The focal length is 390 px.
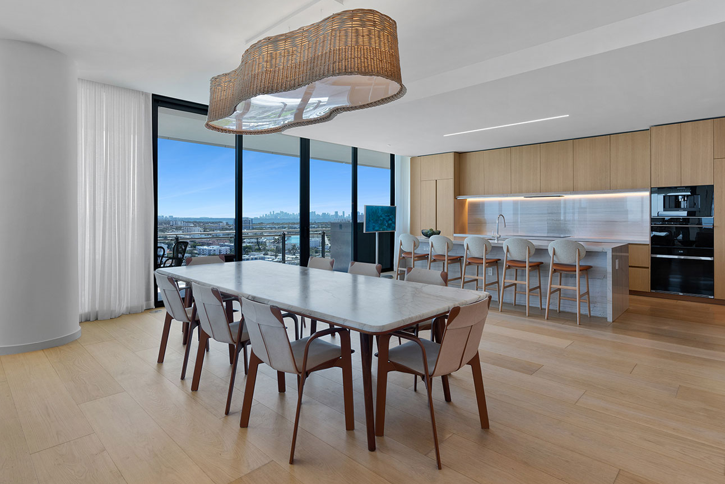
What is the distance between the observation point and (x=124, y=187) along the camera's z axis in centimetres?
484

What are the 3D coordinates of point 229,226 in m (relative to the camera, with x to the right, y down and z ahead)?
(-1.95, -0.24, 5.86)

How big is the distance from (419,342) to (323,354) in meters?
0.58

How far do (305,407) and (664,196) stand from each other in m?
5.91

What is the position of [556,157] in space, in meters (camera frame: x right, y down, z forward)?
(3.48, -1.51, 6.67)

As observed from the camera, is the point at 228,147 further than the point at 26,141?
Yes

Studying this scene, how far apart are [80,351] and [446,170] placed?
6591 mm

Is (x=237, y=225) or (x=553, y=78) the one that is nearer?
(x=553, y=78)

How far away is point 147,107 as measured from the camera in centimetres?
495

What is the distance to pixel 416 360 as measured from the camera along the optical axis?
7.04 feet

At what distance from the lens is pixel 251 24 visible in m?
3.12

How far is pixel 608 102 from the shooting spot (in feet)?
14.5

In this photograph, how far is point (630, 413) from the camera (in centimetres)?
237

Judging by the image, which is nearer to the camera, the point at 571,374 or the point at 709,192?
the point at 571,374

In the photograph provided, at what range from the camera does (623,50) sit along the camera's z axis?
2.98m

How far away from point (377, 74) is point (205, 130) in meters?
4.34

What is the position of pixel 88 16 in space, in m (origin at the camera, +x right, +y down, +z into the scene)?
(-2.12, -1.75, 3.07)

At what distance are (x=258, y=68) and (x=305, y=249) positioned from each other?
4.58m

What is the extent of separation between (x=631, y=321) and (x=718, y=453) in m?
2.79

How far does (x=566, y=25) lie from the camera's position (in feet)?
9.64

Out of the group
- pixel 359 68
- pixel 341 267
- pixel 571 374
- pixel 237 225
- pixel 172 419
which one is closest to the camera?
pixel 359 68

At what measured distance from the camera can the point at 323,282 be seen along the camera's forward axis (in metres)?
3.05

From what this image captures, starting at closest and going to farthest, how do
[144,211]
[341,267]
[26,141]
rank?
[26,141], [144,211], [341,267]
